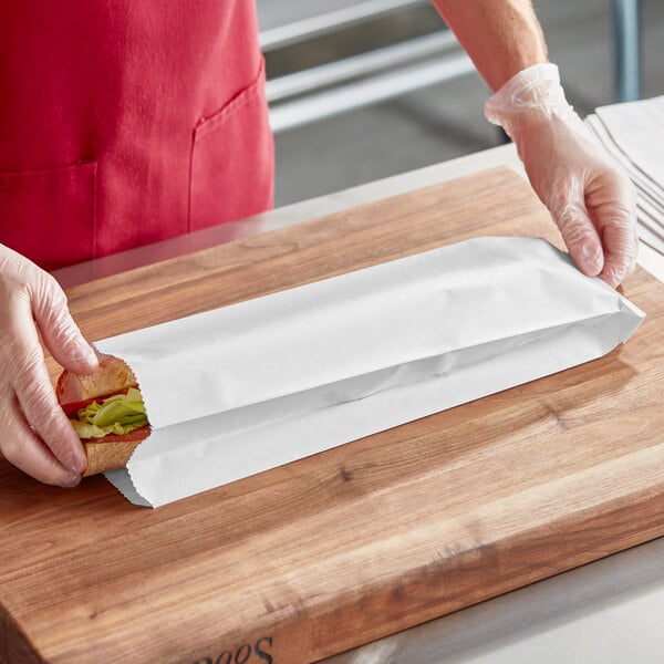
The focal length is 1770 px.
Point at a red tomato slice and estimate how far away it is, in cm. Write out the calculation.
Position in the image: (82, 404)
Opposite edges: (64, 412), (128, 388)
Size in the image = sqrt((128 - 64)^2 + (412 - 388)^2) = 68 px
Physical size: about 4.5 cm
Distance = focal length * physical size / size in the image = 1770 * 4.5 / 68 = 117.1 cm
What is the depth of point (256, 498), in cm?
113.0
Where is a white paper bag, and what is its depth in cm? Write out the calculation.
Position in the image: (358, 358)
Opposite edges: (110, 473), (614, 291)
Size in the image = sqrt((614 - 110)^2 + (473 - 291)^2) = 536 px
Physical size: about 36.5 cm
Distance = focal length * physical size / size in the image = 1770 * 36.5 / 536 = 120.5 cm
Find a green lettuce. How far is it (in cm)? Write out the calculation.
Position in the image: (111, 415)
Opposite edges: (74, 427), (144, 405)
Size in the image = sqrt((144 - 74)^2 + (427 - 405)^2) = 73 px
Physical size: about 4.8 cm
Distance = focal length * physical size / size in the image = 1770 * 4.8 / 73 = 116.4 cm
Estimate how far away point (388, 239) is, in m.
1.377
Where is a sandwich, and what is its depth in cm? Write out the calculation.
Position in the image: (105, 413)
Opposite edges: (100, 358), (117, 467)
Size in the image = sqrt((117 - 100)^2 + (467 - 358)^2) = 110 px
Physical size: about 7.3 cm
Distance = focal length * physical size / size in the image = 1770 * 7.3 / 110 = 117.5 cm
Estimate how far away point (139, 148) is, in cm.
140.0
